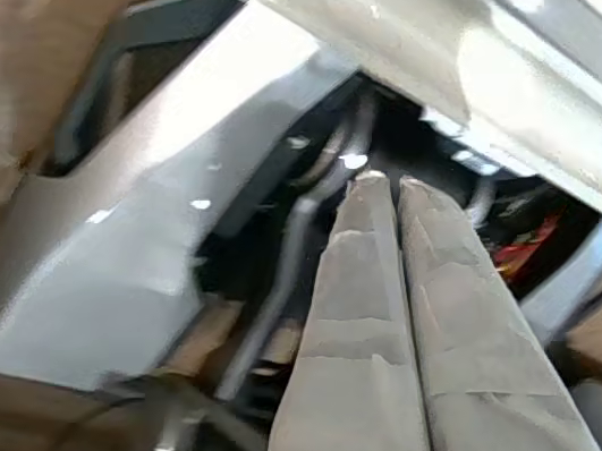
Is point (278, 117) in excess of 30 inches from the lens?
Nope.
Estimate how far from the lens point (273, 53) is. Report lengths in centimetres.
51.6 centimetres, roughly.
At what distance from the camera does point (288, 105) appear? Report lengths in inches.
Somewhere near 21.7 inches.
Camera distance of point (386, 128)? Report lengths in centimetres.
Maybe 59.4 centimetres.
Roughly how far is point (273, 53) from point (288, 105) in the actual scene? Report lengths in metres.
About 0.048 metres.
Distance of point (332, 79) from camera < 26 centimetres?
Nope.
